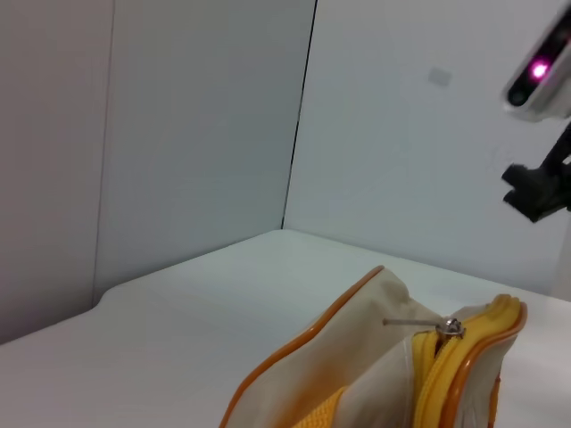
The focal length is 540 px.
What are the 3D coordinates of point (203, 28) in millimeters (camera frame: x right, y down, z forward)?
(-82, -206, 596)

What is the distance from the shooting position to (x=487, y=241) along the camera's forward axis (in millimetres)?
776

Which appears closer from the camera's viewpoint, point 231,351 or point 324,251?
point 231,351

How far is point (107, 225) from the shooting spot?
1.751 feet

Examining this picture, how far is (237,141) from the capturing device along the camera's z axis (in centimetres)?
71.6

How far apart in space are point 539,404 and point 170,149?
1.404 feet

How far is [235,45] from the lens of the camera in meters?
0.66

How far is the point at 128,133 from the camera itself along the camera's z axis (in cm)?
53.1

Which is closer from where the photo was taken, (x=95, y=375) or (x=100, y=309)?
(x=95, y=375)

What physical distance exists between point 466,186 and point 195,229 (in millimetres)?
387

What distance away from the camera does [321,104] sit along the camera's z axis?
0.85m

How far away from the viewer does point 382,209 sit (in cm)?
83.4

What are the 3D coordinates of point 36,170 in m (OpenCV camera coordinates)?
(-0.197, -0.037, 0.444)

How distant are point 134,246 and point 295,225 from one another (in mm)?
371

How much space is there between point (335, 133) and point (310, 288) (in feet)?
0.99

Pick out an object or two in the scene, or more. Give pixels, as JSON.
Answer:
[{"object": "zipper", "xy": [451, 328]}]

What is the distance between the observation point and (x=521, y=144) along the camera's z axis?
29.02 inches

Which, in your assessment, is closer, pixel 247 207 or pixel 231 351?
pixel 231 351
